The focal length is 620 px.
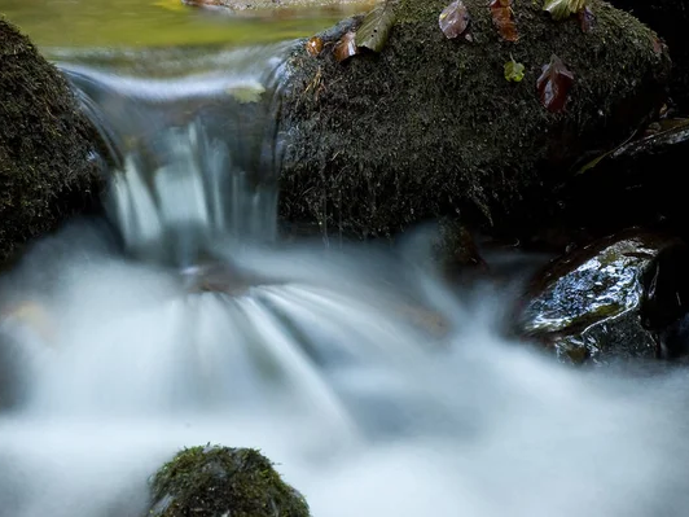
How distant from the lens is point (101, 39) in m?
4.64

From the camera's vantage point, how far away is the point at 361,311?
3534 mm

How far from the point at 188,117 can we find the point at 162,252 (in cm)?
85

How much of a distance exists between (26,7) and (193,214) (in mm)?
3572

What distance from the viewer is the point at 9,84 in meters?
3.08

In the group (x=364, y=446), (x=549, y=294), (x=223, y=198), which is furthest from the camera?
(x=223, y=198)

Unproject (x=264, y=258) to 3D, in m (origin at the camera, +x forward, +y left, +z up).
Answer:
(3.86, 0.49, 0.00)

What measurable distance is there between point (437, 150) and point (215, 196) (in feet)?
4.59

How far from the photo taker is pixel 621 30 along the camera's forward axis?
3707 mm

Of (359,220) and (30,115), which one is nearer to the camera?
(30,115)

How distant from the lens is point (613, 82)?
369 cm

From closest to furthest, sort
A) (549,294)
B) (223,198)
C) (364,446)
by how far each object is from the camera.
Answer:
(364,446) → (549,294) → (223,198)

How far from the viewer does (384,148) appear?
11.5 ft

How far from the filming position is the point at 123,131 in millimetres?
3729

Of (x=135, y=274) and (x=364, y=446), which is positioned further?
(x=135, y=274)

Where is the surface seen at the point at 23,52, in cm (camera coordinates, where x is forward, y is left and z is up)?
(322, 164, 106)

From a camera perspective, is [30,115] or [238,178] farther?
[238,178]

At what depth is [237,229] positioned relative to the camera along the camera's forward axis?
3931mm

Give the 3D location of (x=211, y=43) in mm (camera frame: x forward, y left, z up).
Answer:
(4543, 967, 1567)

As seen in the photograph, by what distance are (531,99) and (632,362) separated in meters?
1.58

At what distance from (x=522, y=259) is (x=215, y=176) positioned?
6.52ft

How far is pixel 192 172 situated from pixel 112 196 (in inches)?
19.6

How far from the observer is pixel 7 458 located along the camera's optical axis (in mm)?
2504
